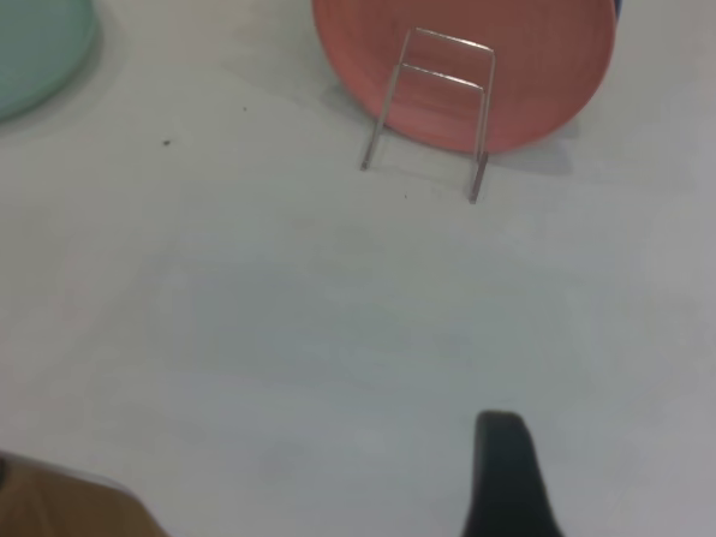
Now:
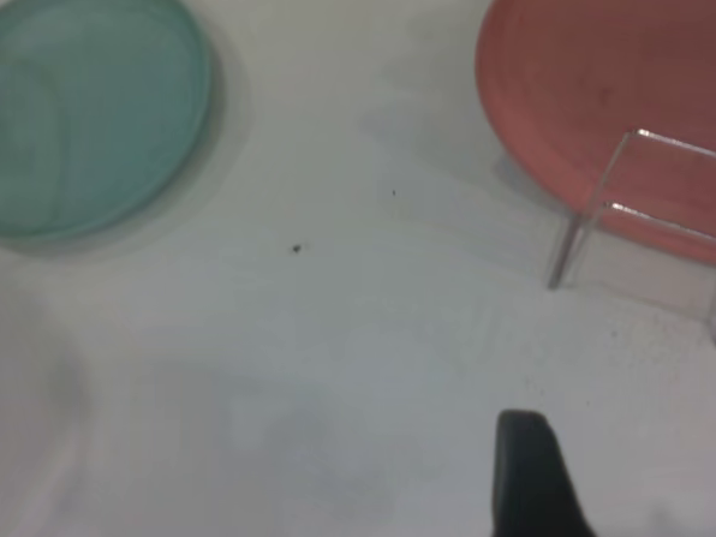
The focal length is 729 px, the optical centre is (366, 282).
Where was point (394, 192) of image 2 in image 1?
[245, 108]
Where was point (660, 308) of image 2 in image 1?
[434, 181]
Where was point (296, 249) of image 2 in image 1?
[165, 143]
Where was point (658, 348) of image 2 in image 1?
[434, 205]
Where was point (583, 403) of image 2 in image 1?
[385, 237]
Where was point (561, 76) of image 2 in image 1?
[366, 17]
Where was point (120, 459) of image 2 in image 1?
[11, 287]
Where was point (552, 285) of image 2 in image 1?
[362, 166]
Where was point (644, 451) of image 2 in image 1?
[426, 264]
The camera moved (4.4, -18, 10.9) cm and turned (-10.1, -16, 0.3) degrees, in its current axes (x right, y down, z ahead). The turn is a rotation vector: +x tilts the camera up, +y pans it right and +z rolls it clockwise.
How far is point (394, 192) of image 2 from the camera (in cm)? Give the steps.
Match in image 1: (245, 108)
Lens distortion: small
With the camera's turn undone = (245, 108) rotated by (10.1, 16, -0.3) degrees = (448, -34)
Shift in y = -34 - 192 = -226 px
Pixels from centre = -34 - 282 = -316 px
Depth = (focal length × move down - pixels from centre × move ahead) / shift = (729 × (-18) - (-316) × 10.9) / (-226) = (-13122 - (-3444.4)) / (-226) = -9677.6 / (-226) = 42.8 cm
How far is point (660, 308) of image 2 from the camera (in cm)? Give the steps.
Match in image 1: (434, 181)
Lens distortion: small
With the camera's turn undone = (434, 181) rotated by (10.1, 16, -0.3) degrees = (658, 31)
Shift in y = 31 - 308 = -277 px
Pixels from centre = 31 - 282 = -251 px
Depth = (focal length × move down - pixels from centre × move ahead) / shift = (729 × (-18) - (-251) × 10.9) / (-277) = (-13122 - (-2735.9)) / (-277) = -10386.1 / (-277) = 37.5 cm
